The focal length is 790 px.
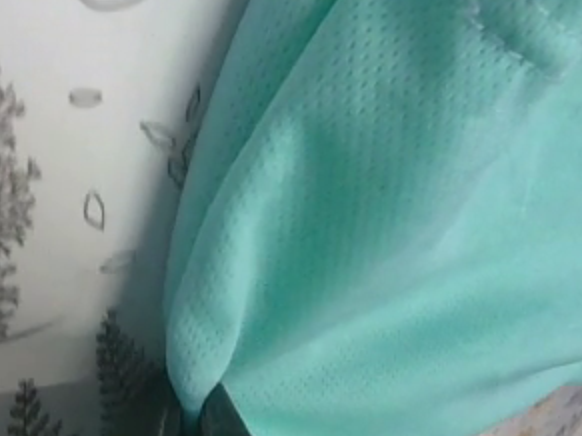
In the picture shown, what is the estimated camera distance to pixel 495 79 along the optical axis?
12.6 cm

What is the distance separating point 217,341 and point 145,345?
0.016 metres

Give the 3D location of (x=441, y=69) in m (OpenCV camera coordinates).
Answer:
(0.022, -0.022, 0.123)

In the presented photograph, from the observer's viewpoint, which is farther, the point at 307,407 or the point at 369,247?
the point at 307,407

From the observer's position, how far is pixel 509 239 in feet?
0.617

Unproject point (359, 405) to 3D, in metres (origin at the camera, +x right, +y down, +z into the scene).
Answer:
(0.015, 0.042, 0.178)

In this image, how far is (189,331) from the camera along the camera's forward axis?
0.127 meters

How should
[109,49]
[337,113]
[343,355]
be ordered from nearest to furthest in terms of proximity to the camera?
[109,49]
[337,113]
[343,355]

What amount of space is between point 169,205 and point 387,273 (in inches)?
1.76

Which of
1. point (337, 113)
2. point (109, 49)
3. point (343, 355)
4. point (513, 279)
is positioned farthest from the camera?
point (513, 279)

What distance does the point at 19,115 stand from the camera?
0.310 feet

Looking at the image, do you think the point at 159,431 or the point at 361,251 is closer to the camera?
the point at 159,431

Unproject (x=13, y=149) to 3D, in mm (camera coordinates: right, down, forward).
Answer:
(-35, -9, 97)

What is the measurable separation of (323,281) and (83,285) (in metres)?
0.043

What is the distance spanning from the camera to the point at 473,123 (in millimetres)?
127

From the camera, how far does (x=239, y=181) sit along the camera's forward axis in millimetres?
121

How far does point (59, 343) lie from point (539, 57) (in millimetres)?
86

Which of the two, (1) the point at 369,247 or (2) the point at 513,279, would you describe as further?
(2) the point at 513,279

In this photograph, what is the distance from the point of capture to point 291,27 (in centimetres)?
11.5

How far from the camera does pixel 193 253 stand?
12.4 centimetres

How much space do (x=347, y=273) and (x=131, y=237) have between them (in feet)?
0.131

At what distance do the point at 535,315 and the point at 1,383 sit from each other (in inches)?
5.64

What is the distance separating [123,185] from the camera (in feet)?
0.370
